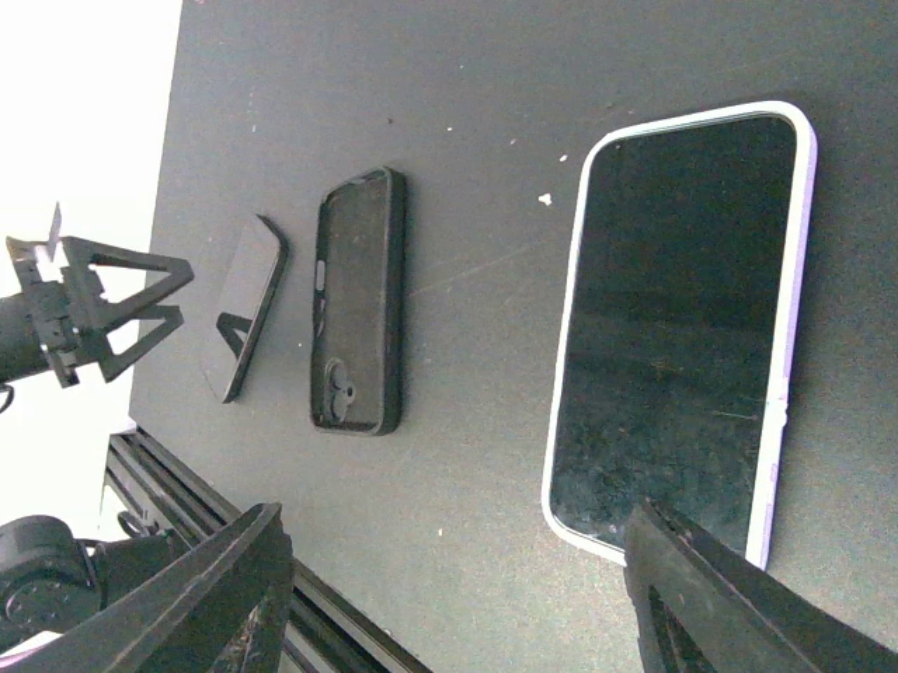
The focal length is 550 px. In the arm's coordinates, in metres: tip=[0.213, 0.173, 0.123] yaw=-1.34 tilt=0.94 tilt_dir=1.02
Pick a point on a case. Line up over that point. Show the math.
Case: at (359, 323)
Where the gripper would land: (698, 481)
Gap right in the image ≈ -0.192 m
Gap up in the image ≈ 0.077 m
Image right, in the arm's axes = (cos(yaw), sin(yaw)) = (cos(-1.34), sin(-1.34)) = (0.229, -0.973)
Image up, in the arm's axes = (-sin(yaw), cos(yaw)) = (0.973, 0.229)
Move = gap right × image right + gap up × image up = -0.192 × (0.229, -0.973) + 0.077 × (0.973, 0.229) = (0.031, 0.204) m
Goal = tip + move = (0.213, 0.173) + (0.031, 0.204) = (0.244, 0.377) m
Length of the move = √(0.031² + 0.204²) = 0.206 m
Lined up already (within 0.02 m)? 0.206 ≥ 0.02, so no
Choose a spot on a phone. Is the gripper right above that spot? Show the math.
Phone: at (242, 309)
Where the gripper would land: (698, 481)
Gap right in the image ≈ -0.351 m
Gap up in the image ≈ 0.110 m
Image right, in the arm's axes = (cos(yaw), sin(yaw)) = (cos(-1.34), sin(-1.34)) = (0.229, -0.973)
Image up, in the arm's axes = (-sin(yaw), cos(yaw)) = (0.973, 0.229)
Move = gap right × image right + gap up × image up = -0.351 × (0.229, -0.973) + 0.110 × (0.973, 0.229) = (0.027, 0.367) m
Goal = tip + move = (0.213, 0.173) + (0.027, 0.367) = (0.240, 0.540) m
Length of the move = √(0.027² + 0.367²) = 0.368 m
Lined up (within 0.02 m)? 0.368 ≥ 0.02, so no
